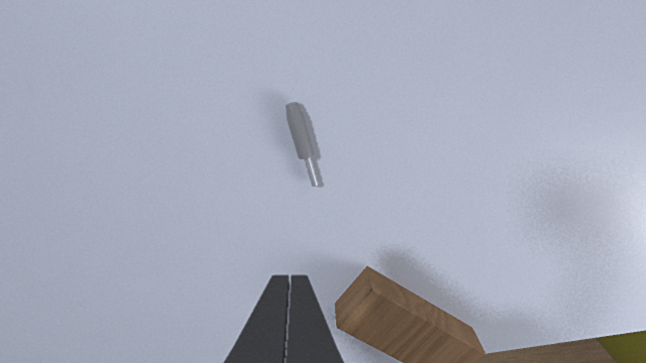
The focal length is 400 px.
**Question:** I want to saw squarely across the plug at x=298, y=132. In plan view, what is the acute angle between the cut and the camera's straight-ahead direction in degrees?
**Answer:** 75 deg

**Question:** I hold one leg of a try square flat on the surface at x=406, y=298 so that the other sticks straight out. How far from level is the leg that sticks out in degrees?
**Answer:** 0 deg

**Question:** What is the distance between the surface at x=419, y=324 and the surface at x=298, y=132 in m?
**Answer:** 0.132 m

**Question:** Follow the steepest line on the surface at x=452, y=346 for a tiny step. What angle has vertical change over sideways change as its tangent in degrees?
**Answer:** 0 deg

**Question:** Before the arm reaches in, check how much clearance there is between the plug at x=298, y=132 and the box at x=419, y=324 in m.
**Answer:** 0.063 m

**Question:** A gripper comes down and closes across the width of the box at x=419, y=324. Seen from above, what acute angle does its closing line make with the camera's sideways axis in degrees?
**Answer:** 52 deg

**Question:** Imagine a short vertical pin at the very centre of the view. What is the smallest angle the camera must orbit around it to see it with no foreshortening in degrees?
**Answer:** 67 deg

